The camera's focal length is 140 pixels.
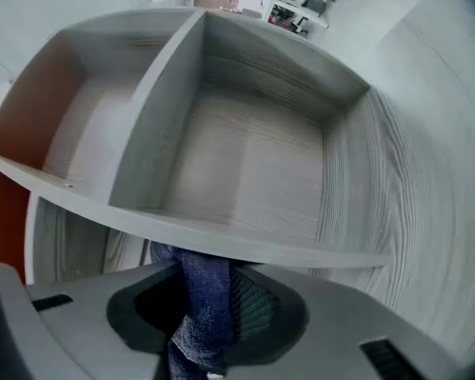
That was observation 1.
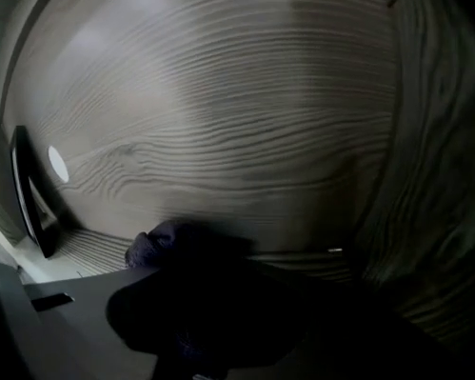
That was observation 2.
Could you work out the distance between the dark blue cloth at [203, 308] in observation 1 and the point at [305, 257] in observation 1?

8.2 centimeters.

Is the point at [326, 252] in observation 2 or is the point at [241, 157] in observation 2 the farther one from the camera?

The point at [326, 252] in observation 2.

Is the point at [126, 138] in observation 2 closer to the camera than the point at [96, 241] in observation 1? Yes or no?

Yes.

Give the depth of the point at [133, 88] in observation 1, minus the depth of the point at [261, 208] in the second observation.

8.9 centimeters.

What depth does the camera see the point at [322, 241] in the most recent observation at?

10.9 centimeters.

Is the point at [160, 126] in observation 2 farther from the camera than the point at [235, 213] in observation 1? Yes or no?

No.

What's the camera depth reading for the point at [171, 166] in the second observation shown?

7.7 centimeters.

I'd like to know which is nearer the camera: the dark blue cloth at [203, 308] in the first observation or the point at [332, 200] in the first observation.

The dark blue cloth at [203, 308] in the first observation.

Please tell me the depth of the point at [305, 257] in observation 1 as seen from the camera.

8.6 centimeters.

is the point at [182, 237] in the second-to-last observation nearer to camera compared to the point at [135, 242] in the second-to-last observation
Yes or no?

Yes.

